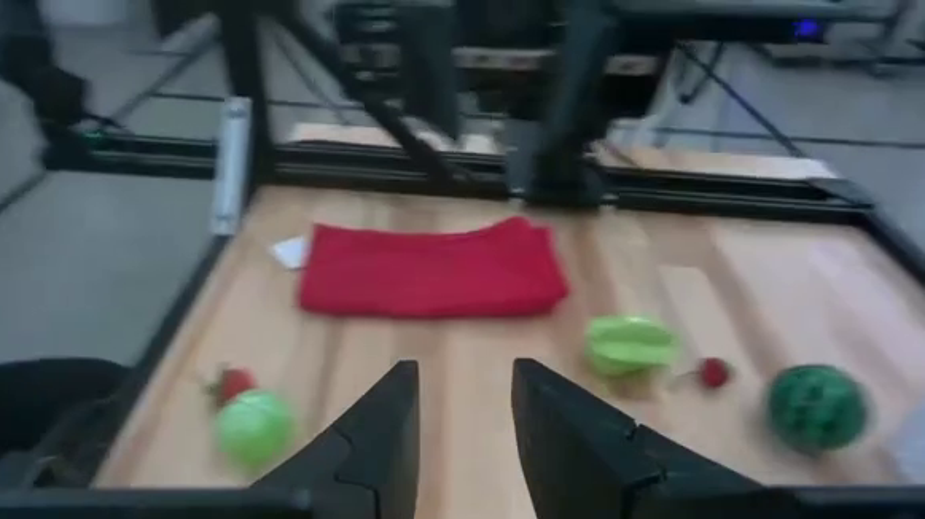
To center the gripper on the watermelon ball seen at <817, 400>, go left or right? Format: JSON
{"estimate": "right"}
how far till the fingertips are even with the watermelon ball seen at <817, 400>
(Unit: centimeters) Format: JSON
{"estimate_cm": 20.8}
